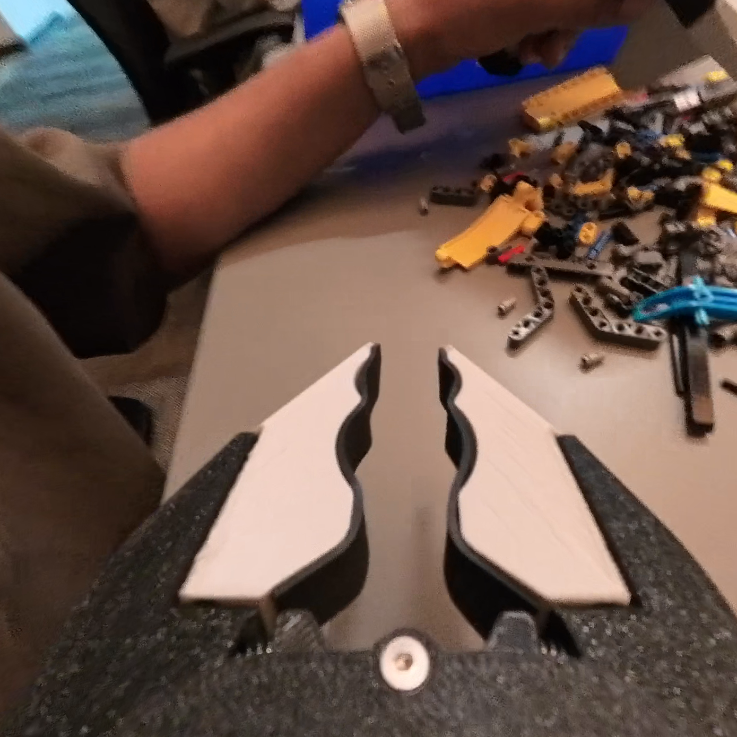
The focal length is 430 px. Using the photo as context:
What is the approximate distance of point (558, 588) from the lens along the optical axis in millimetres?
60

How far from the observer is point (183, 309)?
1.41 meters

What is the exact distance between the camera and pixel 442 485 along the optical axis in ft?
0.59

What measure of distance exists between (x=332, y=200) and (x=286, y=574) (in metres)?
0.29

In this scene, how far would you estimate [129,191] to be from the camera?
28.8 cm

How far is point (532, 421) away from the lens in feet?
0.31

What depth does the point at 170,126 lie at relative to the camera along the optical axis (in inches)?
11.66

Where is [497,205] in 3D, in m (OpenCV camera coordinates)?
(0.081, -0.099, 0.260)

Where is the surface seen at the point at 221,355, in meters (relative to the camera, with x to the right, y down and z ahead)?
(-0.081, -0.006, 0.254)

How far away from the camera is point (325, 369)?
0.759ft

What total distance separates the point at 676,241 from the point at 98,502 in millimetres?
315

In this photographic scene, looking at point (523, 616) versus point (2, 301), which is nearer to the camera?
point (523, 616)

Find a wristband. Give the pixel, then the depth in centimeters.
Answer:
(384, 52), 24.7 centimeters

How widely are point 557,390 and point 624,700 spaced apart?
162mm

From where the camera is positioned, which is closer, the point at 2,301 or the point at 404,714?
the point at 404,714

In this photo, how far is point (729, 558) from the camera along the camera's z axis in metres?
0.14

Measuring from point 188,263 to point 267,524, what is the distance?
279mm
